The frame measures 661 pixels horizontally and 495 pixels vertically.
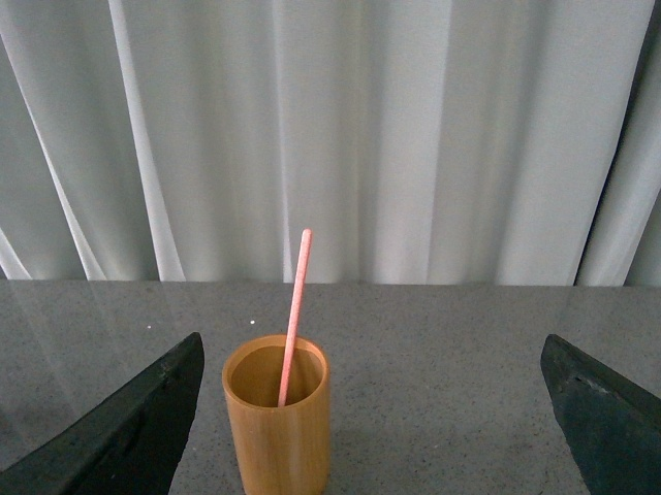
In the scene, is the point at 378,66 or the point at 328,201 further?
the point at 328,201

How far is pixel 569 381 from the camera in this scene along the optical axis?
8.9 cm

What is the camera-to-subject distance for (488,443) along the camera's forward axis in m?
0.40

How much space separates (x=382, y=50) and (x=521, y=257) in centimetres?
36.2

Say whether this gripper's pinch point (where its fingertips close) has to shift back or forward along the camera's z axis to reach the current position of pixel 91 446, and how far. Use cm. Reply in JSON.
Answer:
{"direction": "back", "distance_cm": 3.7}

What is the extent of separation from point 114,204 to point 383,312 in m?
0.43

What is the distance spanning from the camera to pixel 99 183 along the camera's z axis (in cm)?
58.2

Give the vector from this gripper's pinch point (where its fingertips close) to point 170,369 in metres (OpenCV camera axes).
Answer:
(-0.040, 0.001, -0.017)

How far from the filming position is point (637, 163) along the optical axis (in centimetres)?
53.3

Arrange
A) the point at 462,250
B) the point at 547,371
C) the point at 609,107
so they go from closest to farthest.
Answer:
the point at 547,371, the point at 609,107, the point at 462,250

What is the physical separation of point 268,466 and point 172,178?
15.76 inches

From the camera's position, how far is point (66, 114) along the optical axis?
0.52 meters

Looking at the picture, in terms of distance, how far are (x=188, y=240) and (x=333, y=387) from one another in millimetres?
317

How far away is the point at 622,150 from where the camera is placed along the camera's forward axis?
21.49 inches

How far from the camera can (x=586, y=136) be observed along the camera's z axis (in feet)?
1.72

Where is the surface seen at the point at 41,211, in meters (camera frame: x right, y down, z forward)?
(-0.445, -0.063, 0.626)

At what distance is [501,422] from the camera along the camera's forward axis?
1.373ft

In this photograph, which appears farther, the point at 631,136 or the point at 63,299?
the point at 63,299

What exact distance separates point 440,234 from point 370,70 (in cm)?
24.3

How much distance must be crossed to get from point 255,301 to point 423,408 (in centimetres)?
28.9

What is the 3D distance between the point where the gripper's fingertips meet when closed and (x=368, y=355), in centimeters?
42.0

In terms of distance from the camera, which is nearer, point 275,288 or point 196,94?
point 196,94

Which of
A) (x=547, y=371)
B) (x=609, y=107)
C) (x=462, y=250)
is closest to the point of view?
(x=547, y=371)

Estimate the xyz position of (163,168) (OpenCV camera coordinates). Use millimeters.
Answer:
(-224, -113, 547)

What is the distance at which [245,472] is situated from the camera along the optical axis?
331mm

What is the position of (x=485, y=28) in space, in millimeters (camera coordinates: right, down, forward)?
(176, -256, 463)

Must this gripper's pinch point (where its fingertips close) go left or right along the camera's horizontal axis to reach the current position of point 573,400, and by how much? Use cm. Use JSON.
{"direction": "right", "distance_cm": 4.4}
